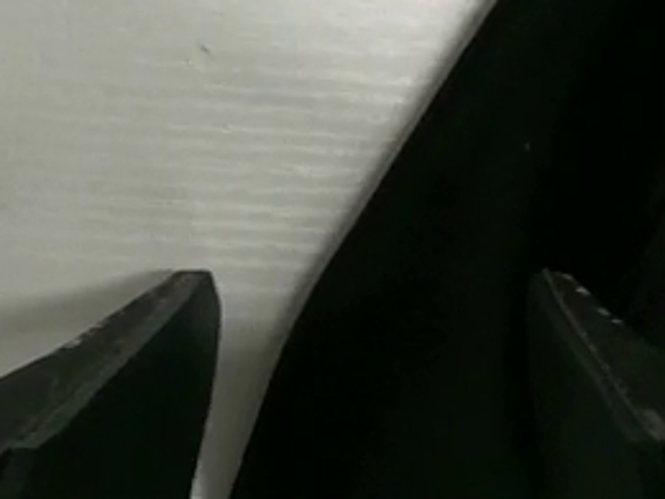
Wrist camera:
### the depth at the spot at column 195, row 136?
15.1 cm

### the depth at the spot at column 211, row 229?
15.5 cm

### the depth at the black hem at pixel column 367, row 454?
16.7 cm

### the depth at the spot at column 392, row 136?
16.0 cm

### the depth at the spot at column 505, row 223?
16.6 cm

### the depth at the spot at column 395, row 490?
16.9 cm

### the spot at column 489, row 216 further than 30 cm from cam
Answer yes or no.
no

